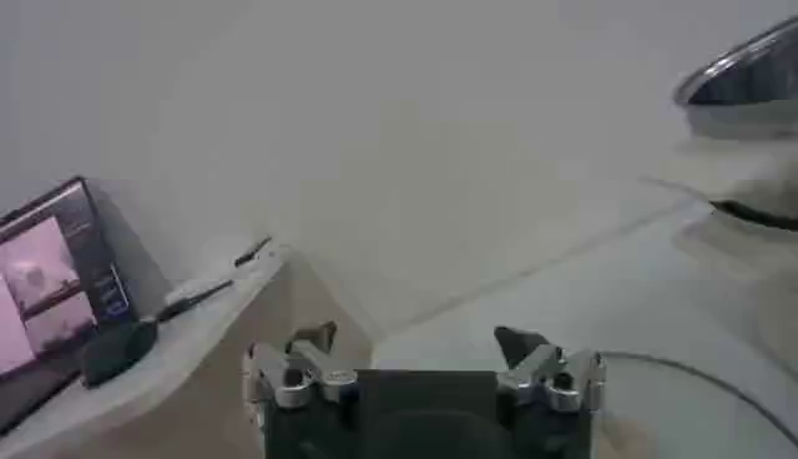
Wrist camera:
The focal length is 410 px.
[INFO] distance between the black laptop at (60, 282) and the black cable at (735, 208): 0.826 m.
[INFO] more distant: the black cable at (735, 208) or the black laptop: The black laptop.
